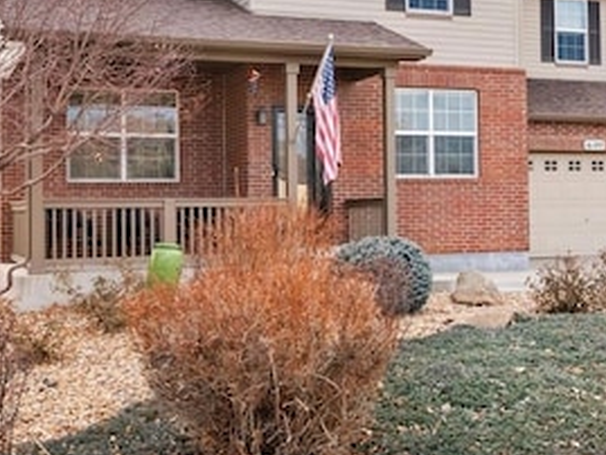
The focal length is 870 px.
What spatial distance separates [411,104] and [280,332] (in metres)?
10.9

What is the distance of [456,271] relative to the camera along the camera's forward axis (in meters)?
14.2

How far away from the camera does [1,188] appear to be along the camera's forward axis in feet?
44.1

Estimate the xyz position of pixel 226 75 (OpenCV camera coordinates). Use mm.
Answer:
(-1246, -2479, 14135)

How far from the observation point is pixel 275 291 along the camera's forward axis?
439 centimetres

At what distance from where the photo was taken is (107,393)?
6.67 metres

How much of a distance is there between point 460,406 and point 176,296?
7.11 ft

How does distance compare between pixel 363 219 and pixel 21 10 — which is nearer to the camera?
pixel 21 10

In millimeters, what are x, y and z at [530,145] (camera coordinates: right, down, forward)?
(4319, -1566, 16510)

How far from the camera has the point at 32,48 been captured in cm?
858

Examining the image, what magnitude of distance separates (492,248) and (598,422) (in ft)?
31.6

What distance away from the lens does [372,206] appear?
13.9 metres

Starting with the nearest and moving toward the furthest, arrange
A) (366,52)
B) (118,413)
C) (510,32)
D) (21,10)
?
(118,413) → (21,10) → (366,52) → (510,32)

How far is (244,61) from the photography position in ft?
41.2

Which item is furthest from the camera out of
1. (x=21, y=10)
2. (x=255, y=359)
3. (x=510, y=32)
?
(x=510, y=32)

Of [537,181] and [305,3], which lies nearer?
[305,3]

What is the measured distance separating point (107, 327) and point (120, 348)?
0.95 metres

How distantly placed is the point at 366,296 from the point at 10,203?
10.1 metres

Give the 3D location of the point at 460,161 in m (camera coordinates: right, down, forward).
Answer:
(2.71, -1.15, 14.94)

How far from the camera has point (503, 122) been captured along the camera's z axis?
1522cm

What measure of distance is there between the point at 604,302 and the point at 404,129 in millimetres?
5794

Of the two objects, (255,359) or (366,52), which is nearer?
(255,359)

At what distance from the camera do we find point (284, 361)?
4286 mm
